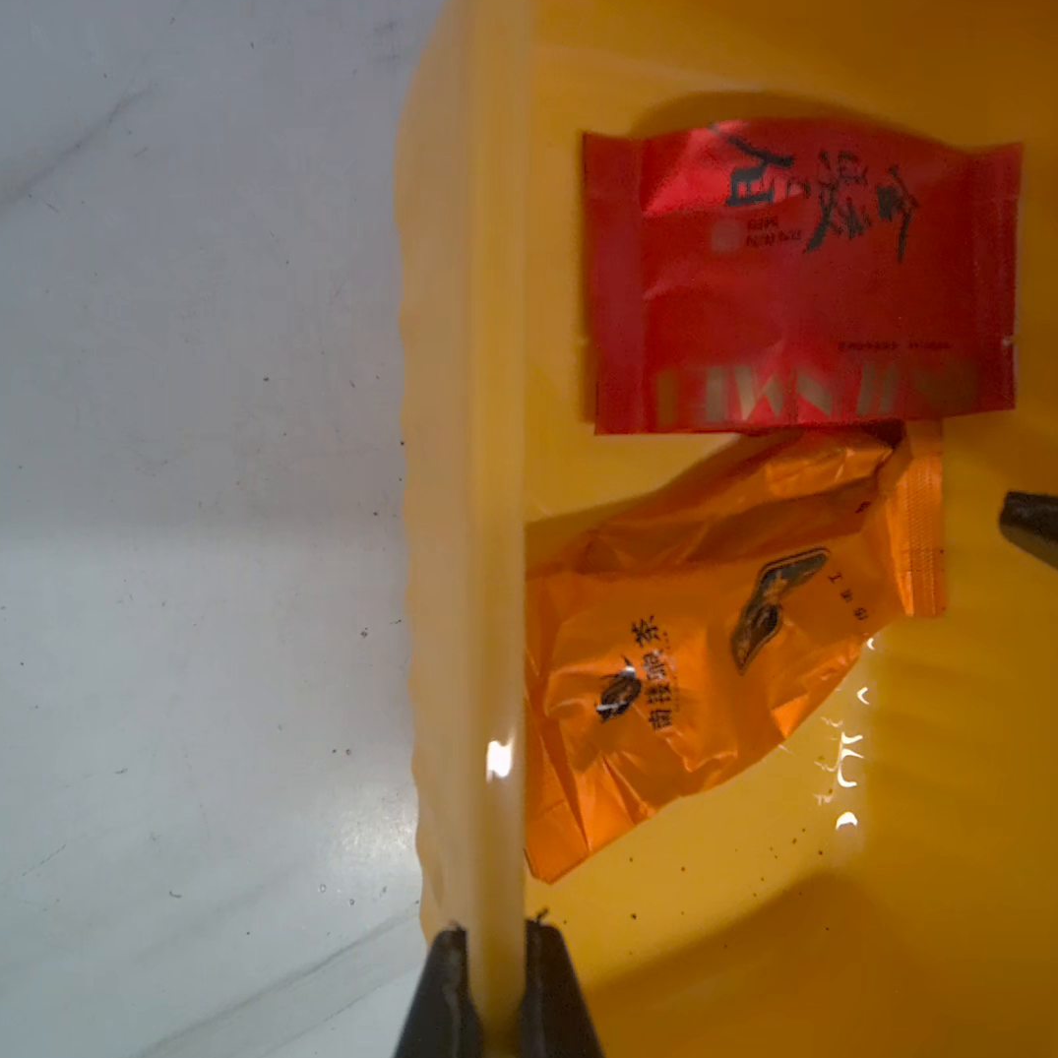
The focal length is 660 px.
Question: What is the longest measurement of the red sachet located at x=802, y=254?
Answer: Maybe 11.4 centimetres.

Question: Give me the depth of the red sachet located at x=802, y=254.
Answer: 16.9 centimetres or so.

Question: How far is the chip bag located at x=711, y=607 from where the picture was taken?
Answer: It's about 17.7 centimetres away.

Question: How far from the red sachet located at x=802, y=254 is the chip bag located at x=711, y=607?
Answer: My estimate is 8.8 centimetres.

